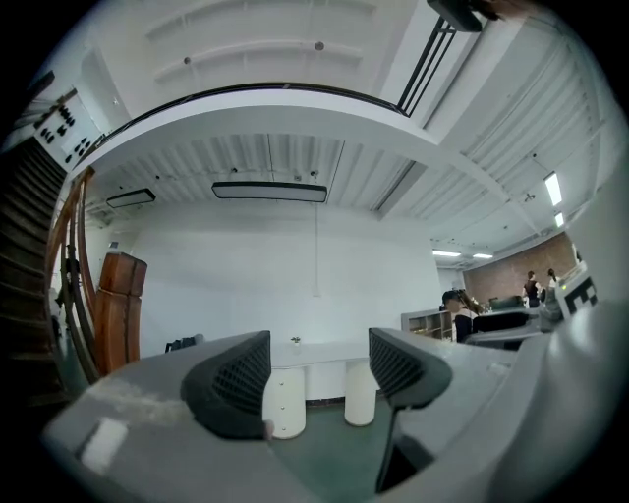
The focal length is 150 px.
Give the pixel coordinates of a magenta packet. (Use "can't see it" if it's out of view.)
can't see it

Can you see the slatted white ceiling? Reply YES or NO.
YES.

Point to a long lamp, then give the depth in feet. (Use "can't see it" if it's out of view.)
269,190, 4.2 feet

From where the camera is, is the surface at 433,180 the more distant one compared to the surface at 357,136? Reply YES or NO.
YES.

